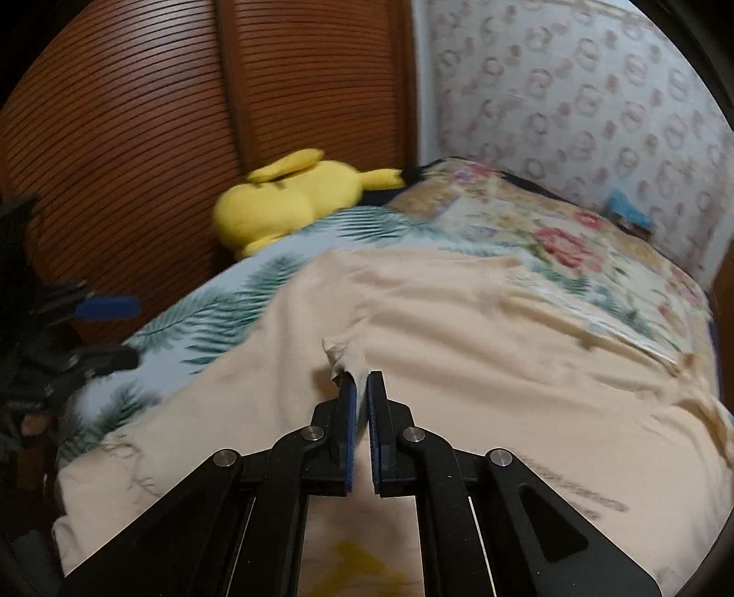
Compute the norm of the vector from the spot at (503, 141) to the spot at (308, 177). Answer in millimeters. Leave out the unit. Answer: 1578
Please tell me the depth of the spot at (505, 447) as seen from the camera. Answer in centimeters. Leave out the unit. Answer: 12.8
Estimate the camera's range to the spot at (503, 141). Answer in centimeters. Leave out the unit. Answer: 147.9
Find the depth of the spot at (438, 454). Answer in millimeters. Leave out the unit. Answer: 68
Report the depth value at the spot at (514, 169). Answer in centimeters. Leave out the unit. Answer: 154.6
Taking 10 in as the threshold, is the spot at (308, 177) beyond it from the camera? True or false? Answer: True.
